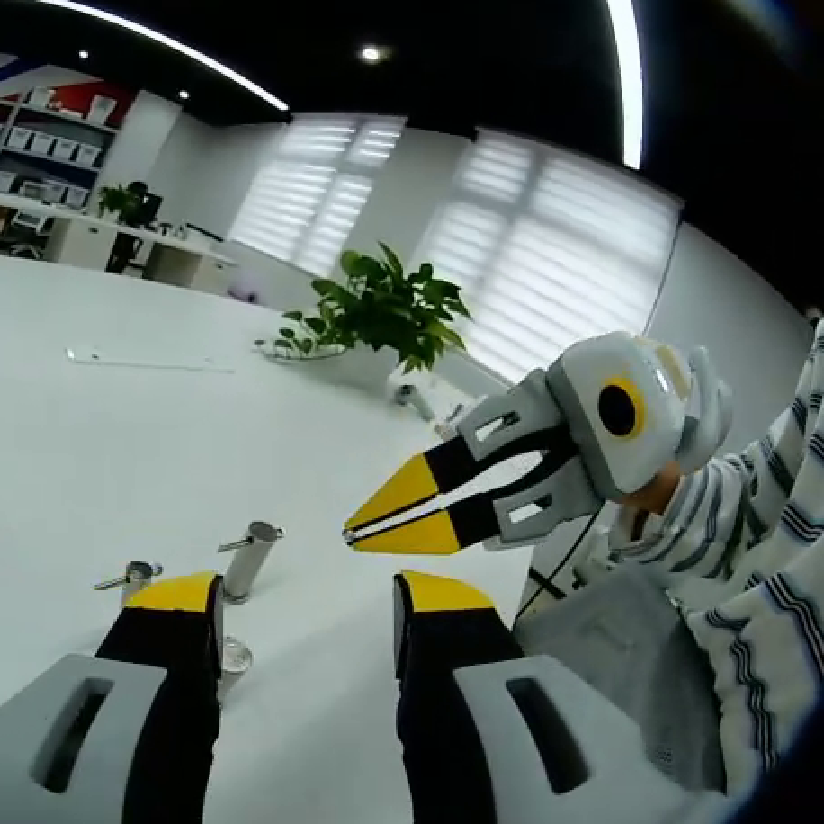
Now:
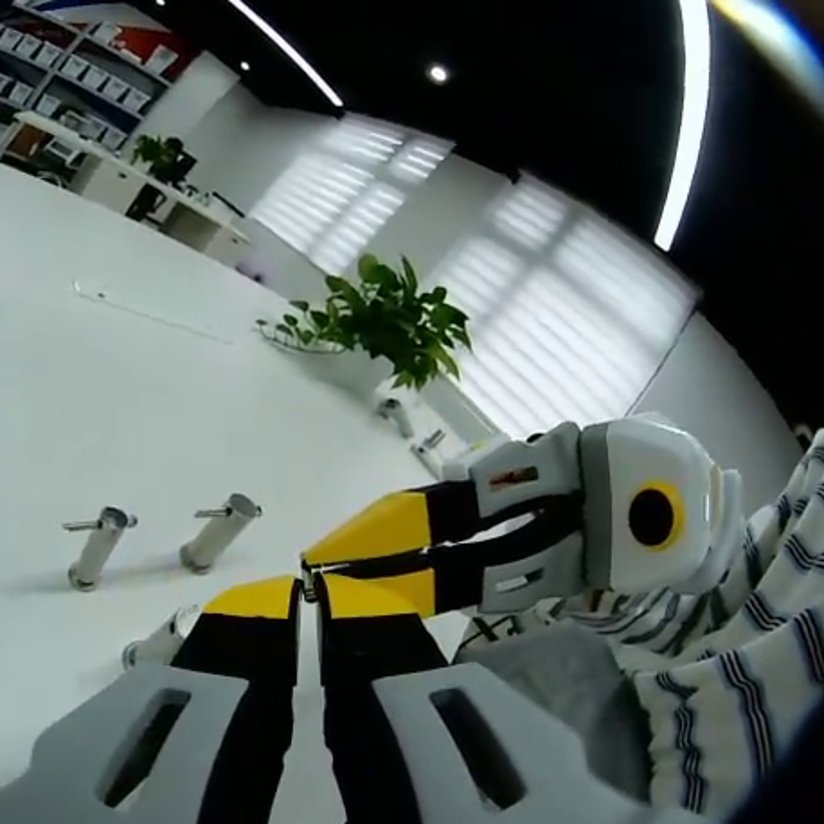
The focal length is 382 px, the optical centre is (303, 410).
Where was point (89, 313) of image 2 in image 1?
[87, 378]
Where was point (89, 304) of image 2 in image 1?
[84, 369]
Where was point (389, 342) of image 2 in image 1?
[389, 331]
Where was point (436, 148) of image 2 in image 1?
[390, 127]
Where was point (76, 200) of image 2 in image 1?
[52, 268]
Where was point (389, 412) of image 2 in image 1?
[406, 399]
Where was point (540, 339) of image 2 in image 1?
[538, 288]
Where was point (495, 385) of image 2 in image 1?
[508, 346]
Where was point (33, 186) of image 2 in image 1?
[7, 265]
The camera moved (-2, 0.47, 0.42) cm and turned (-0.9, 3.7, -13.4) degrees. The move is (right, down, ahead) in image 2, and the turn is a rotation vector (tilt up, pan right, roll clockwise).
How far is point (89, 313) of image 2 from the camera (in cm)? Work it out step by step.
Same point in image 1: (87, 378)
Lens distortion: too large to triangulate
Estimated depth ≈ 39.1 cm
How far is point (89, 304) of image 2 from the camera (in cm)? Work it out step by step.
Same point in image 1: (84, 369)
Lens distortion: too large to triangulate
Estimated depth ≈ 40.3 cm
